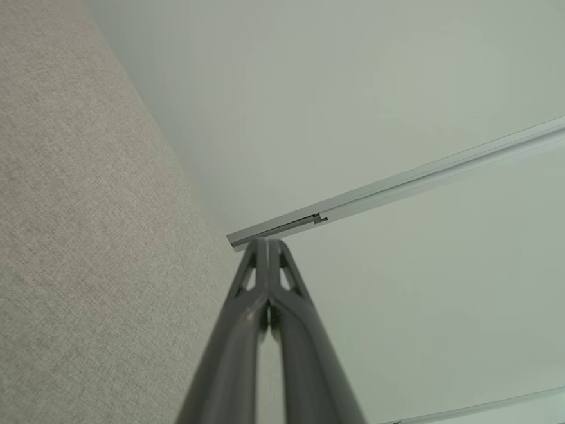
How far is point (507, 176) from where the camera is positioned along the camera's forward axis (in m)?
0.524

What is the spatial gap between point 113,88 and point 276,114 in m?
0.288

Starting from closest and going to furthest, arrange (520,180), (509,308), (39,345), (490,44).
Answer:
1. (39,345)
2. (490,44)
3. (520,180)
4. (509,308)

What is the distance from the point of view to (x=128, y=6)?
0.486 meters

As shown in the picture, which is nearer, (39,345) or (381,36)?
(39,345)

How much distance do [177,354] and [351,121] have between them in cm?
41.1

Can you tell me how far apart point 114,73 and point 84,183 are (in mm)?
135

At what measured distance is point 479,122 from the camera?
1.580ft

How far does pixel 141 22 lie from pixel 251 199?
352mm

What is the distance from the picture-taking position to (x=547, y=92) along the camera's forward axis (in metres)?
0.447

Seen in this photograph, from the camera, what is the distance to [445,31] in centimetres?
42.7

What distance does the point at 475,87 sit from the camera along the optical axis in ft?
1.490

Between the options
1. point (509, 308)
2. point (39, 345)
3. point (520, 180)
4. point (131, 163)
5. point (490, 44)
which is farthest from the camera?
point (509, 308)

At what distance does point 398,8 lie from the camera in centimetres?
42.3

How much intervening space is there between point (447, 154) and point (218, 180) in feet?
1.326

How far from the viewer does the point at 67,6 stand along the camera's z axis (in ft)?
0.827

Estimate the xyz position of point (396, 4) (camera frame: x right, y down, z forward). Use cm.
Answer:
(15.5, -28.2, 42.2)

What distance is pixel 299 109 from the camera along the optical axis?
50.8 cm

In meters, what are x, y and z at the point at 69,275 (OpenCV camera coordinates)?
(-0.119, 0.036, 0.174)

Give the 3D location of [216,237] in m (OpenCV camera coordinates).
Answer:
(-0.077, 0.031, 0.375)

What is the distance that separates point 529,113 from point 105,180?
1.854ft

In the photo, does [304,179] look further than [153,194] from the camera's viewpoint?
Yes

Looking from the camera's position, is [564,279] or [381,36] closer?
[381,36]
